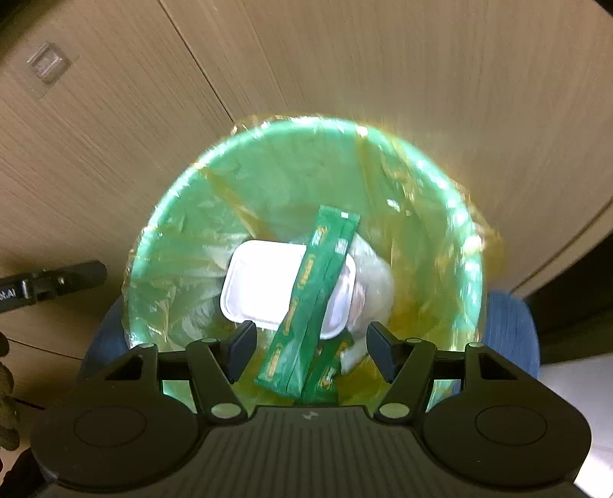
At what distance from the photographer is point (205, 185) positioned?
28.4cm

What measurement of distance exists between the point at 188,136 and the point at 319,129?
0.151 m

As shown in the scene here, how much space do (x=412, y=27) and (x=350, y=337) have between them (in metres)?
0.308

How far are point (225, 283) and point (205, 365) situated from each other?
292 millimetres

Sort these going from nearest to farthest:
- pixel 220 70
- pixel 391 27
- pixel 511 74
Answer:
pixel 511 74
pixel 391 27
pixel 220 70

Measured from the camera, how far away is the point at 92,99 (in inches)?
6.82

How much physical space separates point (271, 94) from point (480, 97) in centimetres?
22.0

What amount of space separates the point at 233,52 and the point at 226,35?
0.074 feet

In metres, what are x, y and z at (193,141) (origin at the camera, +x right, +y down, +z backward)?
(-0.134, -0.135, -0.287)

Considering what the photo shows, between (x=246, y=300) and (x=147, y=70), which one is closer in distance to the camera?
(x=147, y=70)

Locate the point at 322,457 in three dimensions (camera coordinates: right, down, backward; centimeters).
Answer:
(0.2, 3.7, -4.4)

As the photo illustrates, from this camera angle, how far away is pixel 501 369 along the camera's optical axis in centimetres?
7.0

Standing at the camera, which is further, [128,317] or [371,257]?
[371,257]

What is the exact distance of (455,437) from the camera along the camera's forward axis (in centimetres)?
4.5

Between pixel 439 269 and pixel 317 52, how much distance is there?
8.36 inches

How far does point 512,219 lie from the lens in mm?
212

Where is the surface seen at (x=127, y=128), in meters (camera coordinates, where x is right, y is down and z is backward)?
(-0.184, -0.132, -0.221)

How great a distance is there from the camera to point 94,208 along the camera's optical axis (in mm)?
236

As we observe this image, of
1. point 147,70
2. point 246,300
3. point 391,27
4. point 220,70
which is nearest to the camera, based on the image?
point 391,27

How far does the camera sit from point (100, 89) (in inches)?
6.85

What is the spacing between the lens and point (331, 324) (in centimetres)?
32.4

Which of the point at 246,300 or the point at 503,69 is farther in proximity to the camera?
the point at 246,300

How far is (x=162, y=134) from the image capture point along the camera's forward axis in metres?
0.255
